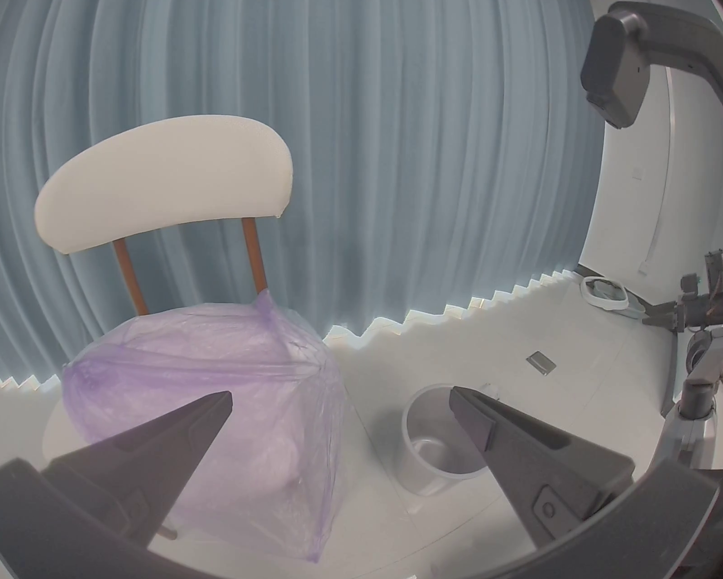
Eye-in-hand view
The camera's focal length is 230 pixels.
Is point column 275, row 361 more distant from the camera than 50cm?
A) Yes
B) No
B)
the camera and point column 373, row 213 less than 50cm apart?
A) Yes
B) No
B)
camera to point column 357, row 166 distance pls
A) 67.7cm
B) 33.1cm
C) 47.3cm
A)
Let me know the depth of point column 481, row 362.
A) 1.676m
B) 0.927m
B)
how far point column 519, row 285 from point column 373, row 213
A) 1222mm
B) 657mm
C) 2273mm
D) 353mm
A)
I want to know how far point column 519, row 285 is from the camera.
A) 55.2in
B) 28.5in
A)
